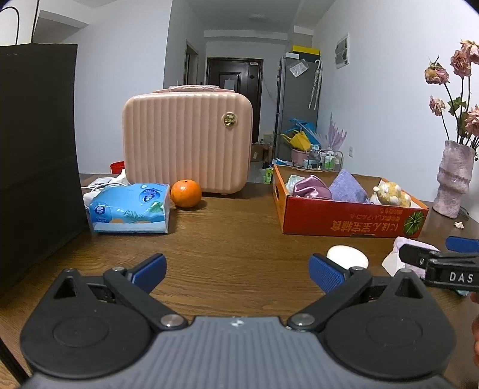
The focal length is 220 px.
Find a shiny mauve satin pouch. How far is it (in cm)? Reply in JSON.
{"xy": [311, 186], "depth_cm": 38.0}
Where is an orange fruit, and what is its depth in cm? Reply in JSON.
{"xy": [185, 193], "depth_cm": 43.0}
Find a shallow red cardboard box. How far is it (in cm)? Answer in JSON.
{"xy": [344, 219], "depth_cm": 35.9}
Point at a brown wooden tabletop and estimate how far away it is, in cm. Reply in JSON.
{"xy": [233, 233], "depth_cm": 37.1}
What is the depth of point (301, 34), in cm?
282.2
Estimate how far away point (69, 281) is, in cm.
7.2
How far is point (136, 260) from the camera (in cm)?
28.4
